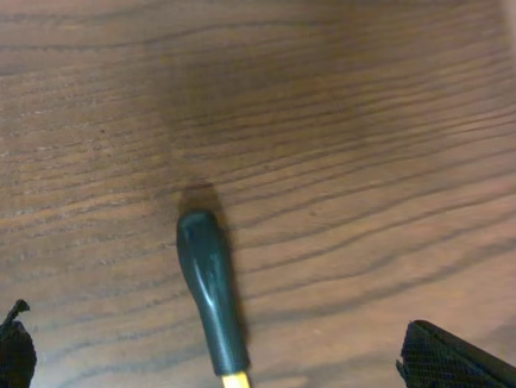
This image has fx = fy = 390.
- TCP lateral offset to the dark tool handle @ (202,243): Left 5 mm.
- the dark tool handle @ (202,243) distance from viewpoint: 171 mm.
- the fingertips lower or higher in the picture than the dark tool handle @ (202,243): Lower.
